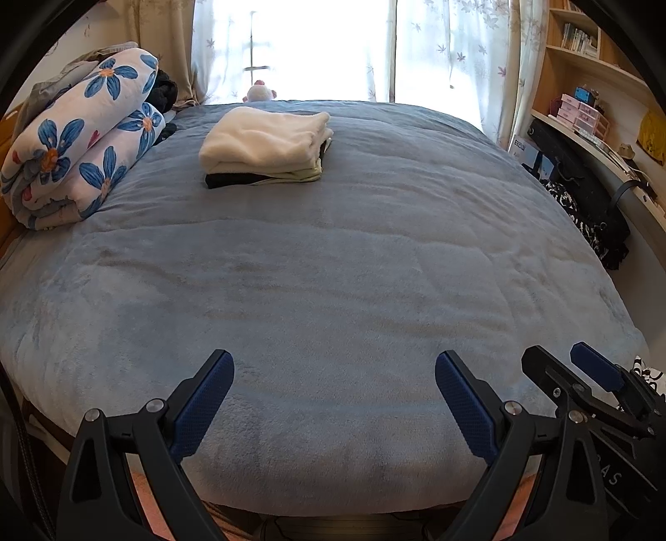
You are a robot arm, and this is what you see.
Estimate the distance from the camera to the spot at pixel column 453, row 286. Round it.
roughly 33 cm
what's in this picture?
a bedroom seen past black and blue gripper fingers, with a large blue-grey covered bed holding a cream fabric stack and a floral bedding roll, curtained windows behind and a cluttered desk on the right.
depth check: the spot at pixel column 481, row 463 vs the blue fleece blanket at pixel column 333, row 258, which is farther
the blue fleece blanket at pixel column 333, row 258
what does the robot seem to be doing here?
it looks like it's handling or tidying laundry on a bed, though nothing is in its grip yet.
How far is the spot at pixel column 429, row 337 from where the picture was taken? Round it.
roughly 28 cm
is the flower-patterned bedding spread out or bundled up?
it's rolled up in a bundle.
